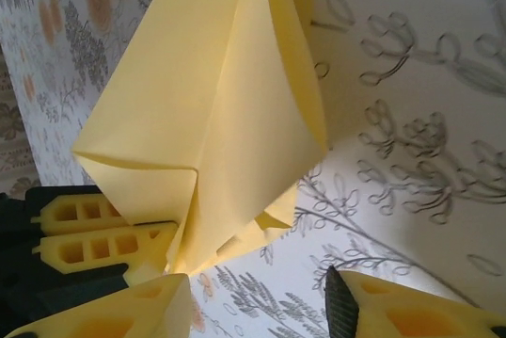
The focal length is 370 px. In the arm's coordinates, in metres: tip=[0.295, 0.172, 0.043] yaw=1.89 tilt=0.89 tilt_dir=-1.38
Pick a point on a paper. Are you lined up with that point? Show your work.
Paper: pixel (204, 125)
Spot straight below the gripper: (343, 240)
Offset right in the picture ≈ -0.055 m
Offset up in the picture ≈ 0.028 m
Picture right, in the arm's axes = (cos(yaw), sin(yaw)) = (cos(1.89), sin(1.89)) = (-0.314, 0.949)
Picture up, in the arm's axes = (-sin(yaw), cos(yaw)) = (-0.949, -0.314)
Move = offset right · picture right + offset up · picture up = -0.055 · (-0.314, 0.949) + 0.028 · (-0.949, -0.314) = (-0.009, -0.061) m
Target = tip + move = (0.295, 0.172) + (-0.009, -0.061) = (0.286, 0.111) m
Length of the move = √((-0.009)² + (-0.061)²) = 0.062 m
Lined up (within 0.02 m)? 0.062 ≥ 0.02, so no
